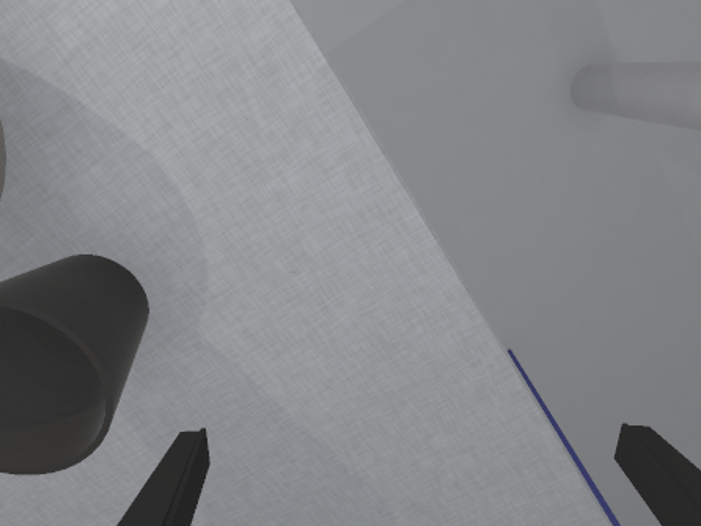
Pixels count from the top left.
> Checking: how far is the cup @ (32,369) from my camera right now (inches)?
About 9.7 inches
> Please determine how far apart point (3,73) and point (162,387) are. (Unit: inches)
About 7.0 inches
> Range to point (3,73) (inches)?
About 8.7 inches
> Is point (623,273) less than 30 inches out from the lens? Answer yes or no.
No
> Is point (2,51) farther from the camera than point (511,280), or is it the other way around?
Point (511,280)
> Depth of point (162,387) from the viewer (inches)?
About 11.3 inches
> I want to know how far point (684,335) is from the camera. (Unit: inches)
About 46.6 inches
